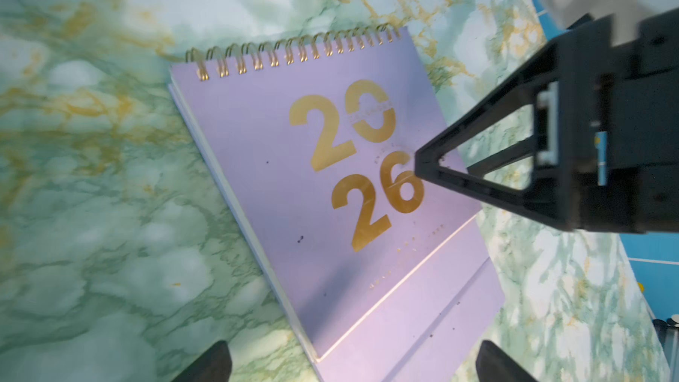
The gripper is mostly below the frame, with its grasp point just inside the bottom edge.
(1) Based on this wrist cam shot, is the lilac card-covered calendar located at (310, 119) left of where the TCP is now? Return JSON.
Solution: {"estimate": true}
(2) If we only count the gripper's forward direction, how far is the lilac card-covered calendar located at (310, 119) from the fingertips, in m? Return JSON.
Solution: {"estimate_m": 0.083}
